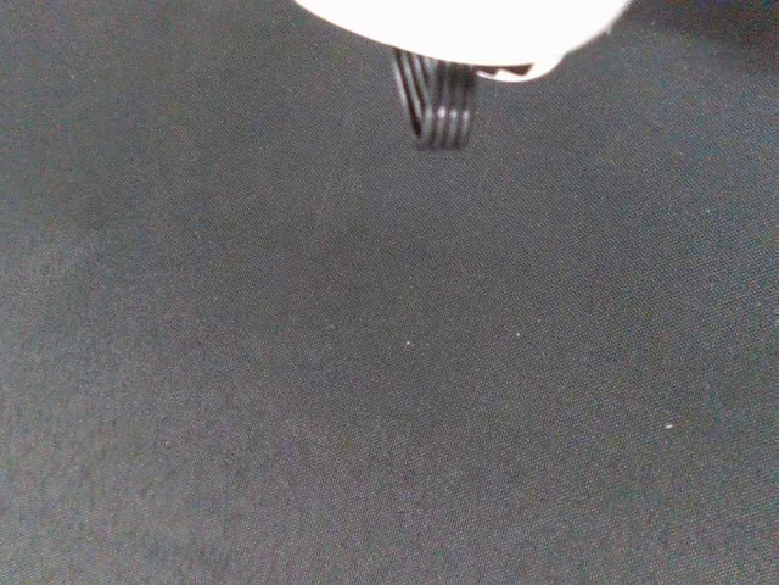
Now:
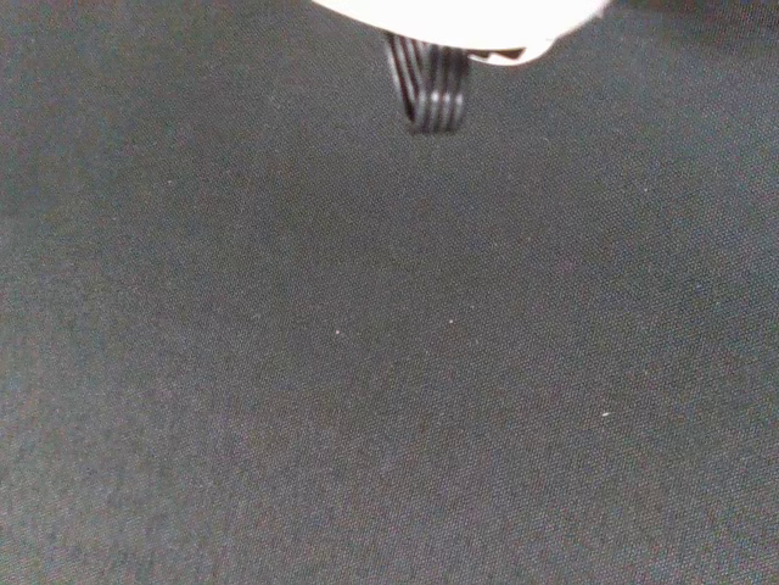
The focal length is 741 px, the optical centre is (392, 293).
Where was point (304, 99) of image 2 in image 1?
[378, 121]
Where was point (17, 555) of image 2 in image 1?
[98, 550]
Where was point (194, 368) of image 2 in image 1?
[270, 375]
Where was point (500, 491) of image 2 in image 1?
[566, 498]
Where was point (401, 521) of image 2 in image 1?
[469, 524]
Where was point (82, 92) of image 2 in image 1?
[165, 111]
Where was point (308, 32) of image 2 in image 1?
[382, 57]
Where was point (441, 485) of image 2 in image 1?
[508, 491]
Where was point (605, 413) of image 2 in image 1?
[668, 425]
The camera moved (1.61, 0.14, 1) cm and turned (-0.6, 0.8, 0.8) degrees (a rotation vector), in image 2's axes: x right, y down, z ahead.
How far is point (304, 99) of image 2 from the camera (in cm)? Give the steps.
Same point in image 1: (378, 121)
Lens distortion: small
Without the rotation = (378, 121) rotated by (0.6, -0.8, -0.8) degrees = (365, 113)
Shift in x = 365 - 304 = 61 px
Pixels from centre = 365 - 392 = -27 px
Depth = (focal length · move right - pixels from centre · move ahead) / shift = (741 · 1.61 - (-27) · 1) / 61 = (1193.01 - (-27)) / 61 = 1220.01 / 61 = 20.0 cm
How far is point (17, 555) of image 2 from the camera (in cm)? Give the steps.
Same point in image 1: (98, 550)
Lens distortion: small
Without the rotation = (98, 550) rotated by (0.6, -0.8, -0.8) degrees = (91, 547)
Shift in x = 91 - 17 = 74 px
Pixels from centre = 91 - 392 = -301 px
Depth = (focal length · move right - pixels from centre · move ahead) / shift = (741 · 1.61 - (-301) · 1) / 74 = (1193.01 - (-301)) / 74 = 1494.01 / 74 = 20.2 cm
